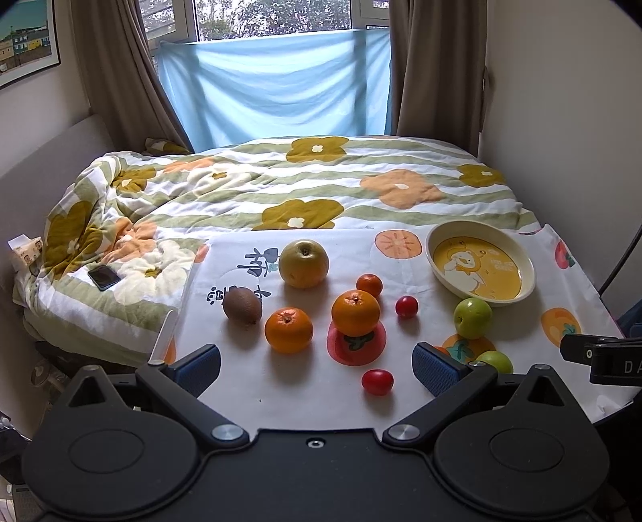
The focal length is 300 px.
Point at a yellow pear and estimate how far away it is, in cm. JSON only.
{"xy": [304, 263], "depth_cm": 41.2}
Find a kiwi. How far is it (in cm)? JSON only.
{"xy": [242, 305], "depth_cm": 38.6}
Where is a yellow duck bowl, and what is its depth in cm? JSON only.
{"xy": [526, 289], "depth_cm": 38.2}
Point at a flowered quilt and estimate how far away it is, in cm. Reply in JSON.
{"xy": [281, 193], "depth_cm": 103.1}
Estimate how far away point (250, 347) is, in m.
0.38
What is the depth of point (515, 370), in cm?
32.0
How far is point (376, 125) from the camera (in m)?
1.59
